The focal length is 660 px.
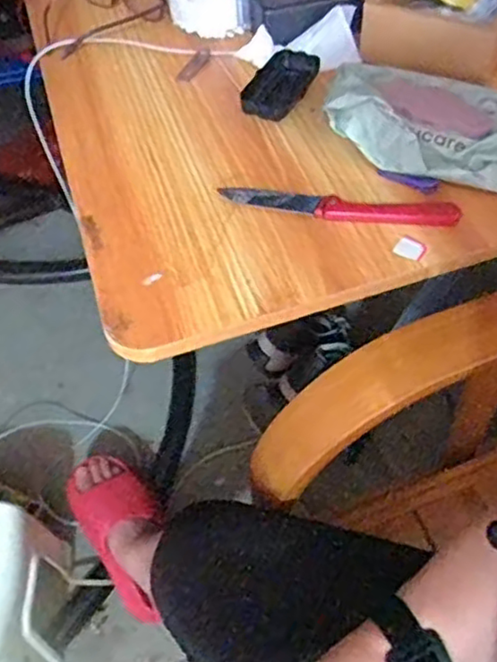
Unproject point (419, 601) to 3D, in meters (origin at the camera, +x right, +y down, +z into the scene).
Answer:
(0.108, 0.167, 0.430)

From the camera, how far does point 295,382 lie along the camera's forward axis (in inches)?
43.09

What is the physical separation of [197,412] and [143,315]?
2.230ft

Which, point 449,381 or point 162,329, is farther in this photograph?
point 449,381

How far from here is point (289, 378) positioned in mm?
1097

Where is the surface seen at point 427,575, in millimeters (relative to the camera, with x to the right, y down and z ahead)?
(114, 153, 434)

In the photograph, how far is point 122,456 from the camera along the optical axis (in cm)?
115.2

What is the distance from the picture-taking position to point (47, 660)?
93.2 centimetres

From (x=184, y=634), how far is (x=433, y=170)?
0.462m

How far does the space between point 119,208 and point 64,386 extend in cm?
81.6

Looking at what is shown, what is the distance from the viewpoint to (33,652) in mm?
900

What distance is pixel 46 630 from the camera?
954 millimetres

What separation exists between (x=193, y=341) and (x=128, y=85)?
35.3 cm

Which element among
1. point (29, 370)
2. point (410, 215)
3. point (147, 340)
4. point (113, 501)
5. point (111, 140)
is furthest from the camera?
point (29, 370)

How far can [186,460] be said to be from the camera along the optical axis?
3.785ft

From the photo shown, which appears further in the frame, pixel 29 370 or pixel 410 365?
pixel 29 370

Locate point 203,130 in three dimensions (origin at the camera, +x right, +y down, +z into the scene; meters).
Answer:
(-0.045, -0.200, 0.641)

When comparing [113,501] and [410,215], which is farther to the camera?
[113,501]

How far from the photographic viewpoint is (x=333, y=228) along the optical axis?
0.549 metres

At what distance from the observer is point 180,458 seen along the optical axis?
1.155m

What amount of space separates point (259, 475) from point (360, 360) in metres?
0.163

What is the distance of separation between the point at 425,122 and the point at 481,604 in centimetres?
38.7

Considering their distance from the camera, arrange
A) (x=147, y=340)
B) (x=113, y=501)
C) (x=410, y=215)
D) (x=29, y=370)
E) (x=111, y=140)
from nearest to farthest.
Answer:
1. (x=147, y=340)
2. (x=410, y=215)
3. (x=111, y=140)
4. (x=113, y=501)
5. (x=29, y=370)
